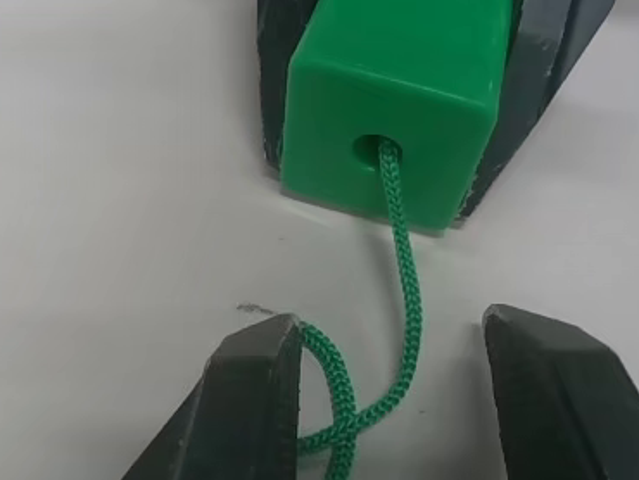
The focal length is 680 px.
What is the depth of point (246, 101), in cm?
13.0
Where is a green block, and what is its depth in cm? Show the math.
Position in the image: (399, 56)
Edges: (290, 63), (496, 114)
Size in pixels = sqrt((496 - 290)^2 + (114 - 63)^2) = 212 px
Real size ≈ 2.9 cm
Depth = focal length * real size / size in pixels = 680 * 2.9 / 212 = 9.3 cm
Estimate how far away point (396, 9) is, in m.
0.101
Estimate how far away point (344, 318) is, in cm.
10.9
